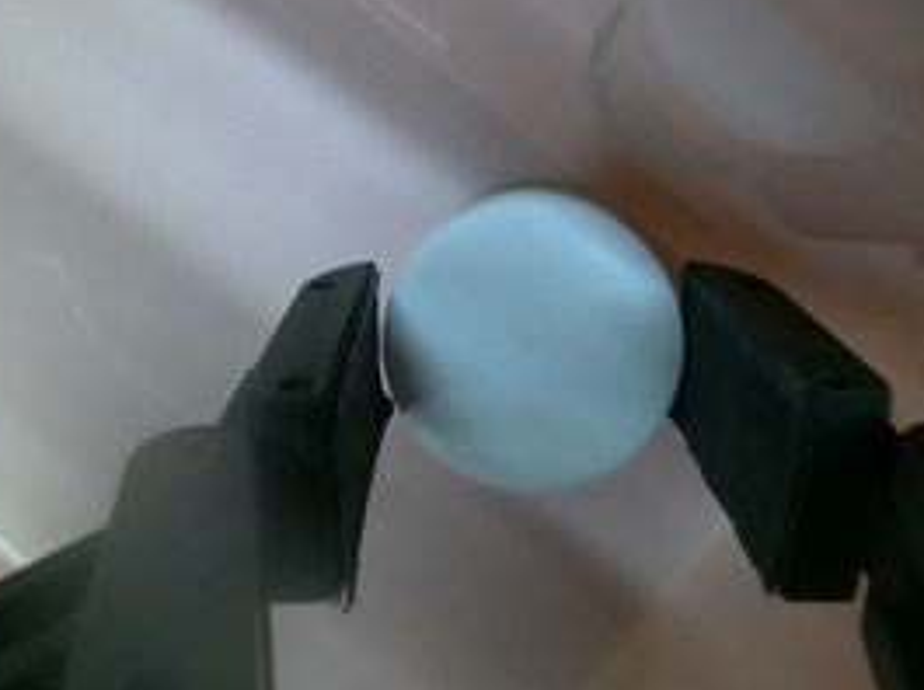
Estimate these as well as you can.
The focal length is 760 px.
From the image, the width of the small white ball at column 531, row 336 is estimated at 4 centimeters.
